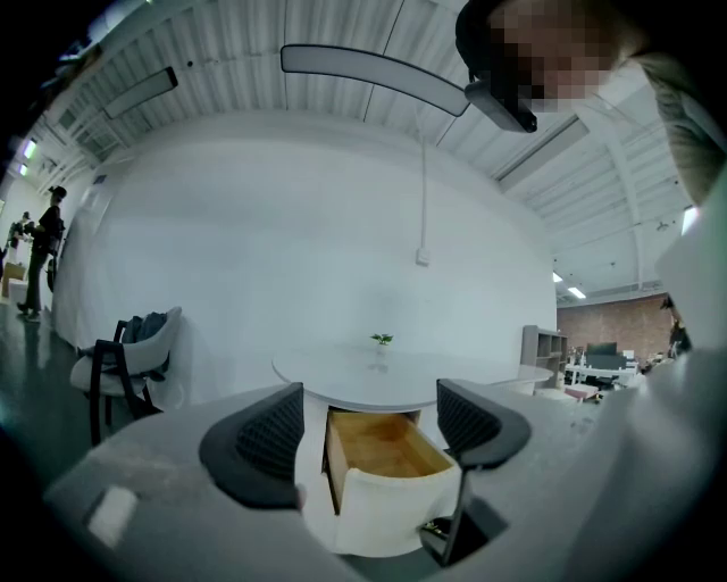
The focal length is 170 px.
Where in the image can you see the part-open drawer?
(393, 507)

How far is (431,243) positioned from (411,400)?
1.001 m

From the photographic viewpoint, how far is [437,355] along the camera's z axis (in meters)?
0.957

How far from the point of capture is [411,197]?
1088 mm

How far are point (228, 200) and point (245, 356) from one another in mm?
917

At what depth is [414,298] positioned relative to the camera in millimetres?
974

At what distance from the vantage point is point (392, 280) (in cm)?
95.8

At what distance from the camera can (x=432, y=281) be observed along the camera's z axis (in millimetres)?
1022

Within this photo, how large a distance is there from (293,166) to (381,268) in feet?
2.953

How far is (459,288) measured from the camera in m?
1.068

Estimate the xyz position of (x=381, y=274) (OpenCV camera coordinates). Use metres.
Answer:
(0.072, -0.109, 0.947)

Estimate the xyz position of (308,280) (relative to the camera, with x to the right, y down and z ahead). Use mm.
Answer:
(-308, -71, 849)

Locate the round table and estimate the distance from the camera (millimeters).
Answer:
[376,381], 379 millimeters

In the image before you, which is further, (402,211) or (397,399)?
(402,211)

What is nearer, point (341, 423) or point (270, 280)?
point (341, 423)

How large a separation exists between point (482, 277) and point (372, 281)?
0.857 metres

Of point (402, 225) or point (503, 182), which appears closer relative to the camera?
point (402, 225)

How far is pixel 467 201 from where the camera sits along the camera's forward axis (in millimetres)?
1232

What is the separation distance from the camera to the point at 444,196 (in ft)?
3.846
